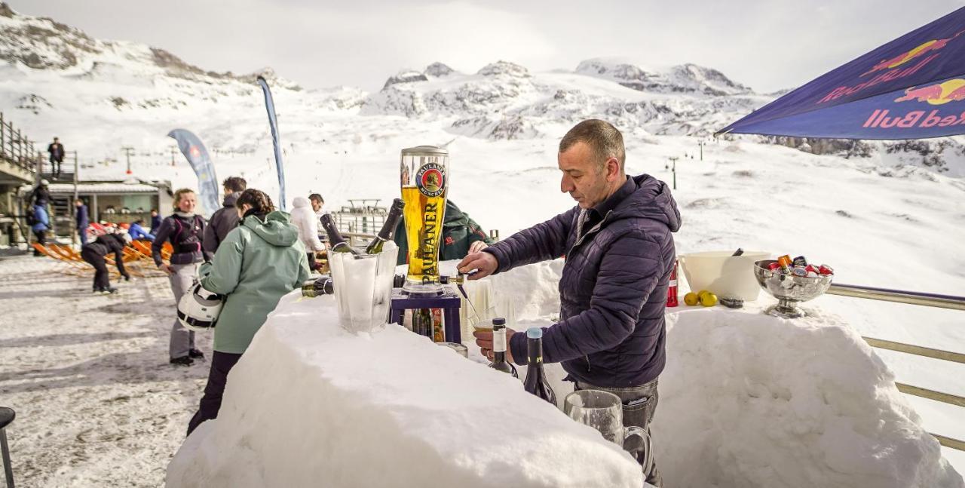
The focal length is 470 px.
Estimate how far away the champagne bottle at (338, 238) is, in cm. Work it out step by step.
Opposite edges: (325, 213), (356, 255)
True span: about 17.6 cm
Span in pixels = sqrt((356 - 325)^2 + (255 - 213)^2) = 52 px
Depth = focal length * true span / span in pixels = 470 * 17.6 / 52 = 159.1 cm
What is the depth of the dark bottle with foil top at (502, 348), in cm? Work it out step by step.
Opposite edges: (498, 317), (512, 376)
True span: about 15.7 cm
Span in pixels = sqrt((512 - 498)^2 + (376 - 317)^2) = 61 px
Depth = focal length * true span / span in pixels = 470 * 15.7 / 61 = 121.0 cm
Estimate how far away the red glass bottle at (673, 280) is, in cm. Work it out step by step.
Opposite edges: (675, 260), (675, 307)
True span: about 29.4 cm
Span in pixels = 307 - 260 = 47 px
Depth = focal length * true span / span in pixels = 470 * 29.4 / 47 = 294.0 cm
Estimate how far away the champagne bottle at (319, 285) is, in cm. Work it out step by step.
Opposite edges: (301, 289), (332, 283)
True span: about 11.4 cm
Span in pixels = sqrt((332 - 301)^2 + (289 - 283)^2) = 32 px
Depth = focal length * true span / span in pixels = 470 * 11.4 / 32 = 167.4 cm
